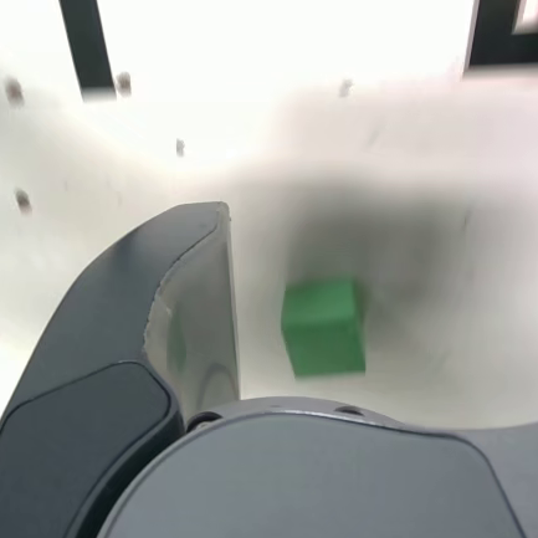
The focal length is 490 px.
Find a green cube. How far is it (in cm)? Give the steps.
Pixel: (323, 312)
Endpoints: (320, 282), (326, 373)
Span in the image = √((326 − 320)² + (373 − 282)²) = 91 px
True span ≈ 5.2 cm
Distance = focal length × true span ÷ span in the image = 490 × 5.2 ÷ 91 = 28.0 cm
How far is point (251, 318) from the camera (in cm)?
30.9
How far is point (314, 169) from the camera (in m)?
0.252
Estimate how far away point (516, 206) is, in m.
0.241
